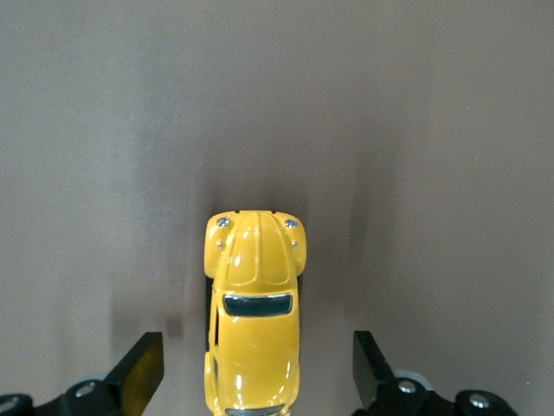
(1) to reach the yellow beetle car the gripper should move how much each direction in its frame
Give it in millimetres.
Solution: left by 0 mm, up by 48 mm, back by 19 mm
